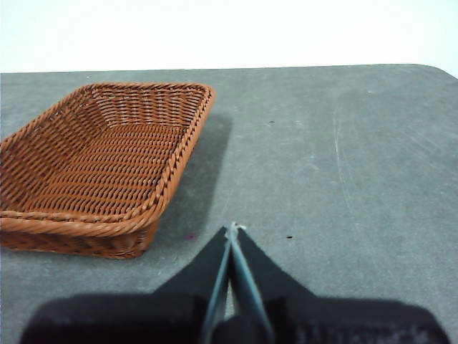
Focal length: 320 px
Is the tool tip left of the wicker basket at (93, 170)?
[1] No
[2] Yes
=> 1
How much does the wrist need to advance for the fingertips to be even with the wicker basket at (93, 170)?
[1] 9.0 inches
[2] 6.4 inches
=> 1
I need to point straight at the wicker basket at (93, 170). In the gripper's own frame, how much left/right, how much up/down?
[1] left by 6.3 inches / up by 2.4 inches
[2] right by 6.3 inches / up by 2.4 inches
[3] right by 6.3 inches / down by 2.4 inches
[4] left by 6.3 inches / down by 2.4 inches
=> 4
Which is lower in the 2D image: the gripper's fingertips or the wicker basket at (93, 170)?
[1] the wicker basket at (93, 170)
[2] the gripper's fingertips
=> 2
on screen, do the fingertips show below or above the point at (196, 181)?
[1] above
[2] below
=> 2
